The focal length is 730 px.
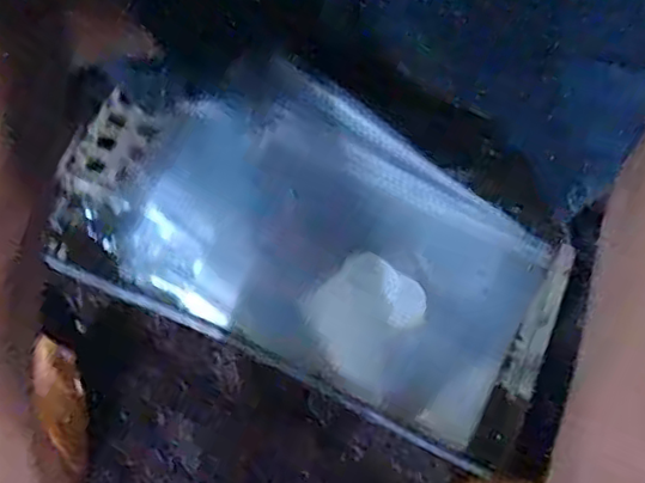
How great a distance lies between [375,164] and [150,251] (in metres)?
0.163

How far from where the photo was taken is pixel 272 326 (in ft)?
1.593

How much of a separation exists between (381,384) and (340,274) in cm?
7.8

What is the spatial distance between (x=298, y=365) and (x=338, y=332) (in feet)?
0.112

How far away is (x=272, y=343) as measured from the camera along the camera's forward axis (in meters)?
0.484

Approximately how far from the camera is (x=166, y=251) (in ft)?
1.573

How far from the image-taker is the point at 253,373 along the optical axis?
47.9cm

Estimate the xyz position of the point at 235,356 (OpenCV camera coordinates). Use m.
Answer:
(-0.058, 0.076, 0.478)

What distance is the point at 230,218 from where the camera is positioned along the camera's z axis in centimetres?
48.7

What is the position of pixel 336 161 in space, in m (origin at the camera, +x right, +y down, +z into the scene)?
(0.010, -0.055, 0.499)

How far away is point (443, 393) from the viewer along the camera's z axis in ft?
1.552

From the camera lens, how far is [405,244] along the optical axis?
0.497 metres

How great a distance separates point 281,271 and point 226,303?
4.3 centimetres

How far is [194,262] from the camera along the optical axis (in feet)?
1.572

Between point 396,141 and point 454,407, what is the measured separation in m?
0.180

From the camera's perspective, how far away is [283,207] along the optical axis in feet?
1.621

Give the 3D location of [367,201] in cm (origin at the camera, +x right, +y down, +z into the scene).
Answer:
(3.1, -2.8, 50.1)

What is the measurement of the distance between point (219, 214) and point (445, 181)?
0.154 meters
